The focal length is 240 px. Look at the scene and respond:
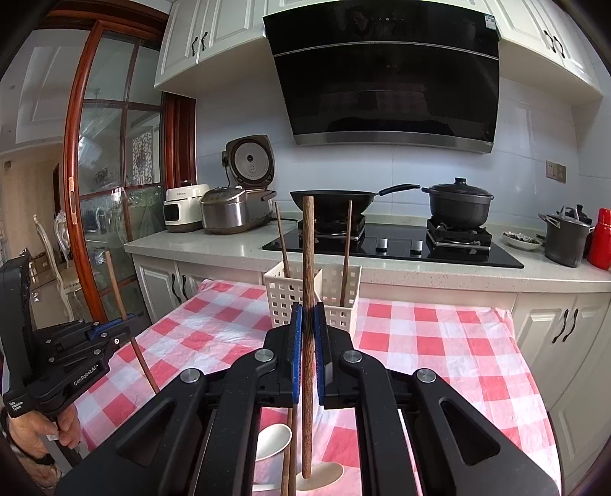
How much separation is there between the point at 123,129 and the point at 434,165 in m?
1.61

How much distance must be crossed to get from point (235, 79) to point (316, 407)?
1.44m

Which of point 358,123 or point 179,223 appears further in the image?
point 179,223

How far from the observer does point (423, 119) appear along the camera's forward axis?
0.75 m

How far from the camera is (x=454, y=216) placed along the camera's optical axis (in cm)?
63.3

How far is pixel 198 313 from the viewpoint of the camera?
52.9 centimetres

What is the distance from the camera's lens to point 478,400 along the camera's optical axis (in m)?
0.23

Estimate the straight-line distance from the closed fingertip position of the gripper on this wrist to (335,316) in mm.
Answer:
242

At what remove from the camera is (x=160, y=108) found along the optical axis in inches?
42.17

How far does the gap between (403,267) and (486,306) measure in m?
0.27

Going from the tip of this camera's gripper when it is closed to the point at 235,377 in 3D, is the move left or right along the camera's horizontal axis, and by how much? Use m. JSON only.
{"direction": "left", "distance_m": 0.024}

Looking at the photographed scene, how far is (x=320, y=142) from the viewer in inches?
38.20

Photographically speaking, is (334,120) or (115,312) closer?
(334,120)

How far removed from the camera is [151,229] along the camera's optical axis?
4.387 ft

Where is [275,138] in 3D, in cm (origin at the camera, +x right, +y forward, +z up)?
(-16.2, 111.3, 59.0)

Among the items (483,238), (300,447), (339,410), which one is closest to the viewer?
(300,447)

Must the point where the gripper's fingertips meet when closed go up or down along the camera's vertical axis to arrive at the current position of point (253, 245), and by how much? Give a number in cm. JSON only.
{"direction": "up", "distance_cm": 5.9}

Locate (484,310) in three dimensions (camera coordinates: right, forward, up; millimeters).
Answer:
(445, 457, -147)

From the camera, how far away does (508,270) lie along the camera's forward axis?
1.500 ft

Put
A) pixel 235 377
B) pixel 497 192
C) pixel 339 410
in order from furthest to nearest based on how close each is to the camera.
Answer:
pixel 497 192
pixel 339 410
pixel 235 377

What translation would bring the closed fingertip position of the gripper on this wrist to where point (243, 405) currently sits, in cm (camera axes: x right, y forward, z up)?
(-1.9, -7.4, -0.7)

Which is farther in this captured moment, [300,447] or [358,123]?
[358,123]

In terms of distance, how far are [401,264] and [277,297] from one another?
0.33m

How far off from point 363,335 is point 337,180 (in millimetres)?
821

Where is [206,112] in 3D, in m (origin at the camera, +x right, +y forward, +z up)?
(-0.625, 1.190, 0.873)

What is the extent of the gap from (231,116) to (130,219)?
826 mm

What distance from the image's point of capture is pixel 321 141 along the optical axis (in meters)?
0.97
